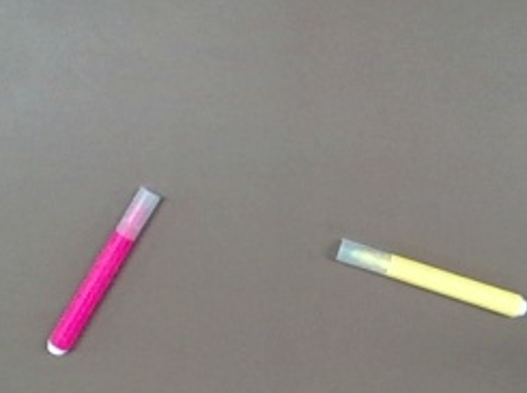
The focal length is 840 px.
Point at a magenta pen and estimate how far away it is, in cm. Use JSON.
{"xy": [143, 207], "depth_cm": 57.1}
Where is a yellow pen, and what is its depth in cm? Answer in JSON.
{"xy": [353, 252], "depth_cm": 57.1}
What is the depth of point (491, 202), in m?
0.567
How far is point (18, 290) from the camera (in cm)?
58.8
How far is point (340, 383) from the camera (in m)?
0.580
